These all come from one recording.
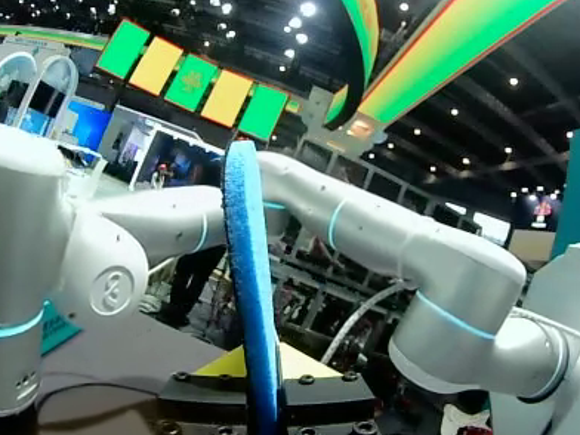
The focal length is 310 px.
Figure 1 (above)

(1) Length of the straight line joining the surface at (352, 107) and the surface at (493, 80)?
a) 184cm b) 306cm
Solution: b
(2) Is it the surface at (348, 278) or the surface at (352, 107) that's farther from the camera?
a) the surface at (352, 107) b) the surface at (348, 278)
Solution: a
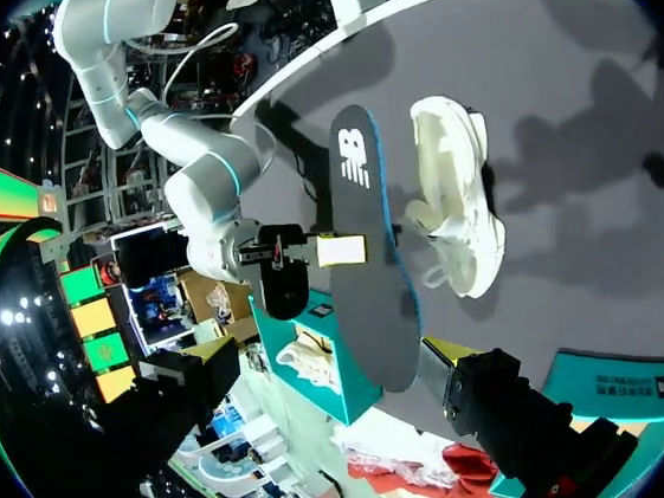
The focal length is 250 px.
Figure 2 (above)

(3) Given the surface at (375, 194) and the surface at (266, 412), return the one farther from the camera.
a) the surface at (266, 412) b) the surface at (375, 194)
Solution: a
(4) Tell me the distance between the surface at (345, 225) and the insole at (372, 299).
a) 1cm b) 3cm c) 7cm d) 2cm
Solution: c
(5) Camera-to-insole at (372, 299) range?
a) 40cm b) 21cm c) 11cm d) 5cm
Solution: b
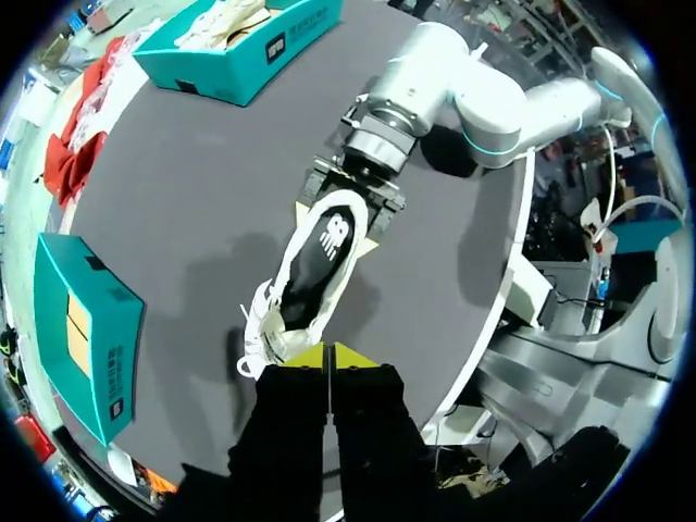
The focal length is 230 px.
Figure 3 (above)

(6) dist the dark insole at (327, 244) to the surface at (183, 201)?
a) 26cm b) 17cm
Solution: a
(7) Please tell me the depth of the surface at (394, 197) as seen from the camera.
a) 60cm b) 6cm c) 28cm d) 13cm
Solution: c
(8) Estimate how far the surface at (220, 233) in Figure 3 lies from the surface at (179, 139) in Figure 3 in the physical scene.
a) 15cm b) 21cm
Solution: b
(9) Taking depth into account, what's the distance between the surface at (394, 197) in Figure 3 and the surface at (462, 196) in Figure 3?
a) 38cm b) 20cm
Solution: b
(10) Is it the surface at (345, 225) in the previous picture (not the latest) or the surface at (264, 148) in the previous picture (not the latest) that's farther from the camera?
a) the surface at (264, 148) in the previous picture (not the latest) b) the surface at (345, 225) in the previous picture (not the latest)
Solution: a
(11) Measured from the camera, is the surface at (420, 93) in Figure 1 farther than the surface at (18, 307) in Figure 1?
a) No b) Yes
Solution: b
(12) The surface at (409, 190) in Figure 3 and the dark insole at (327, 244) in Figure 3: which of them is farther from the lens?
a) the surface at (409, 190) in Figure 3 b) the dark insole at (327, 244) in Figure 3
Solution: a
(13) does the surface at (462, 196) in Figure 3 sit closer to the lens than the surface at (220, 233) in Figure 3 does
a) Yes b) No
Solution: b
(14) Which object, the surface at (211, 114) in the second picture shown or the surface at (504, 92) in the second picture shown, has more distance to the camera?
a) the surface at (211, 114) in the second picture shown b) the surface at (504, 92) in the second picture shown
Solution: a
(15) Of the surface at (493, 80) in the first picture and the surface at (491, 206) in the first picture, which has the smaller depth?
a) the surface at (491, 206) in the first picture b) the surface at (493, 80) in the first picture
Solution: b
